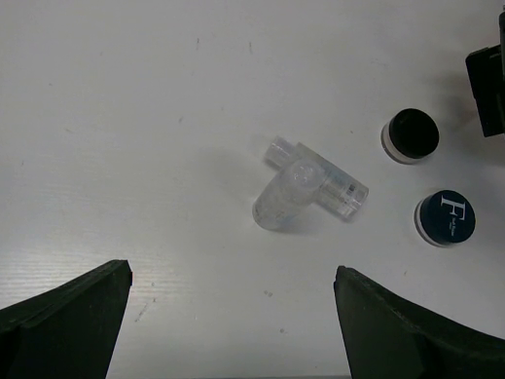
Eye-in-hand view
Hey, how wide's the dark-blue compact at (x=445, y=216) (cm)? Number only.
6.8
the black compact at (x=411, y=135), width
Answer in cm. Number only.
6.8
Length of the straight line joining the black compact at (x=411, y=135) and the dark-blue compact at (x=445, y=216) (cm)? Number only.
10.2
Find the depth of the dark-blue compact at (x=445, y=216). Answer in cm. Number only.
43.2
